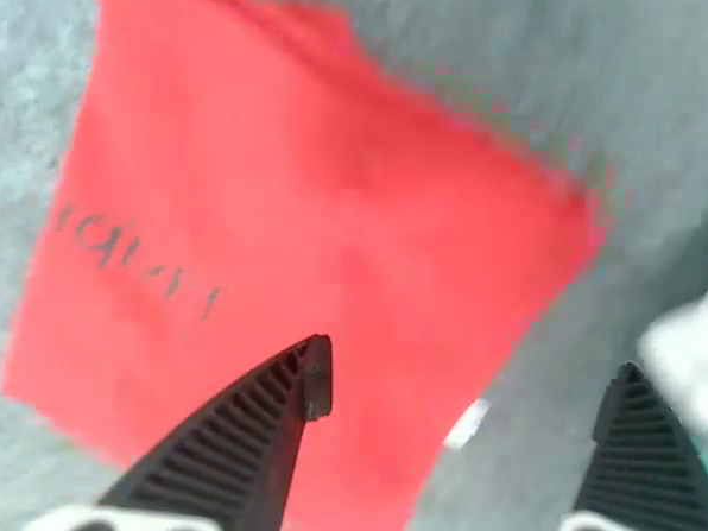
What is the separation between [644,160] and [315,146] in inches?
4.09

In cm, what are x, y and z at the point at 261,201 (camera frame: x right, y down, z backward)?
(-3.1, -2.2, -18.3)

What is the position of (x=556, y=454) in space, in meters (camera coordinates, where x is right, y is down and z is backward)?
(0.074, 0.069, -0.194)

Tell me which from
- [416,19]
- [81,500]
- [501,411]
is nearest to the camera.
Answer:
[416,19]

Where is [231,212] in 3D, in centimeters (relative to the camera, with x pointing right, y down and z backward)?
(-4.2, -1.8, -18.6)

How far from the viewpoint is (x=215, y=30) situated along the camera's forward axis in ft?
0.561

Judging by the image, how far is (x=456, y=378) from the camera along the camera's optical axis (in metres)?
0.191

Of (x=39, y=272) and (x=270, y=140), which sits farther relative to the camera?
(x=39, y=272)

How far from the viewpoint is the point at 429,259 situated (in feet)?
0.593

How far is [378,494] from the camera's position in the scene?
20.8 centimetres

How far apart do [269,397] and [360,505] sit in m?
0.123

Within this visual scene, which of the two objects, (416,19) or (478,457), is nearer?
(416,19)

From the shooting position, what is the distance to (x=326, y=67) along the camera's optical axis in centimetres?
17.0

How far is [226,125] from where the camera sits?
17.8 cm

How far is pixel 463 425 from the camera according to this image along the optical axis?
0.195 m

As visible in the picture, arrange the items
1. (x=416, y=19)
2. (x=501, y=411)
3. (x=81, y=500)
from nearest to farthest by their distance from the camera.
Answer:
(x=416, y=19), (x=501, y=411), (x=81, y=500)

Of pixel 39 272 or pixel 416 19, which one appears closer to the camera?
pixel 416 19

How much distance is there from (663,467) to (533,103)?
11.5 centimetres

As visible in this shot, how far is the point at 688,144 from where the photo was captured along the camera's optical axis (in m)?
0.162

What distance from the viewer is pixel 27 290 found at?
203 millimetres

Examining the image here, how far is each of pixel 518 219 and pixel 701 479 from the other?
0.106 meters

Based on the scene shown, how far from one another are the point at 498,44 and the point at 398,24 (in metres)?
0.031

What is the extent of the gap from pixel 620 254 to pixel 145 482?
0.503ft
